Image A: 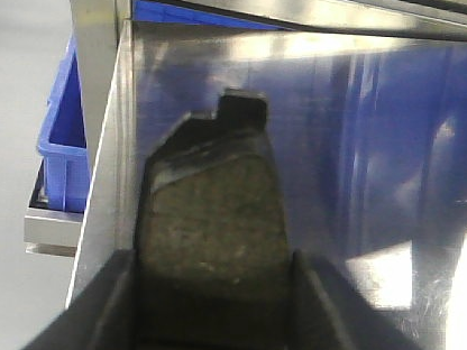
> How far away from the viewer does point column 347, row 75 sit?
Roughly 56.9 cm
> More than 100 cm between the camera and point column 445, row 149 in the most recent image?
No
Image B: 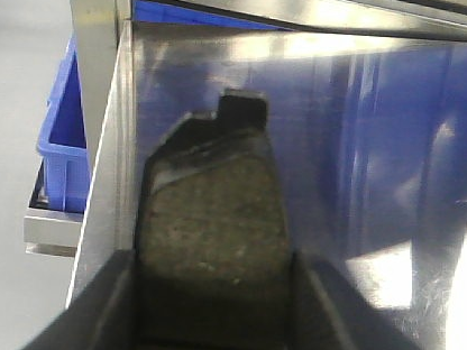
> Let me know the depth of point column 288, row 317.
Roughly 11.0 cm
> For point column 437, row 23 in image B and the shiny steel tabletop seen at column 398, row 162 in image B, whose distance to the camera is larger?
Point column 437, row 23 in image B
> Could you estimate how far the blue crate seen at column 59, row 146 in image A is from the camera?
Roughly 82.2 cm
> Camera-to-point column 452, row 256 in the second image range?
Roughly 41.4 cm
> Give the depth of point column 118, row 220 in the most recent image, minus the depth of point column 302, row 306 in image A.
30.3 cm
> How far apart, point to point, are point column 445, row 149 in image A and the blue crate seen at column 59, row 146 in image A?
Roughly 55.3 cm
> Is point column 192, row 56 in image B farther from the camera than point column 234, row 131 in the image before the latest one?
Yes
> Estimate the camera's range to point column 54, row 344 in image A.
Roughly 8.0 cm
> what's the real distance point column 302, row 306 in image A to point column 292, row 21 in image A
Roughly 55.5 cm
